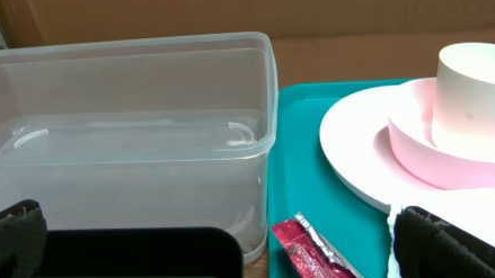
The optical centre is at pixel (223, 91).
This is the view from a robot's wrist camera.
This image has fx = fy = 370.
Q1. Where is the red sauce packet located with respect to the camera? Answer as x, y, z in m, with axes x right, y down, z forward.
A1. (0.057, 0.109, 0.228)

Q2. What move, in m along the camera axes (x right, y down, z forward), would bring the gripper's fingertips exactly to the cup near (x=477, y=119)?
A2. (0.198, -0.012, 0.185)

